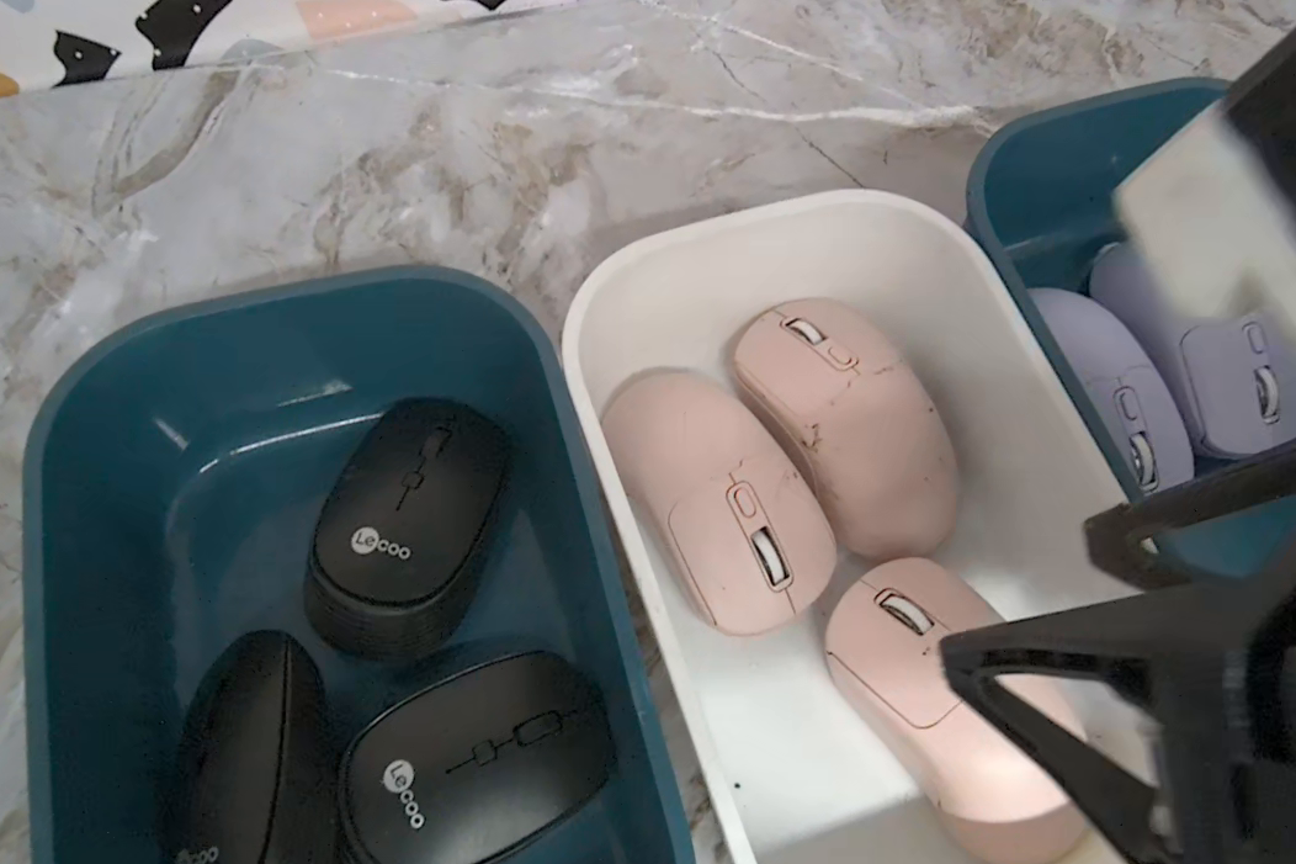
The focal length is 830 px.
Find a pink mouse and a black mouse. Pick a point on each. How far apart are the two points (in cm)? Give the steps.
Pink mouse: at (1010, 817), depth ≈ 27.0 cm
Black mouse: at (412, 509), depth ≈ 28.8 cm
Difference across the image ≈ 22.1 cm
Depth difference = 28.8 − 27.0 = 1.8 cm
Straight-line distance = √(difference across the image² + depth difference²) = √(22.1² + 1.8²) = 22.2 cm
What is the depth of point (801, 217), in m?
0.311
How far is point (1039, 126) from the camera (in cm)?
33.1
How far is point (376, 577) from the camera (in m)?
0.278
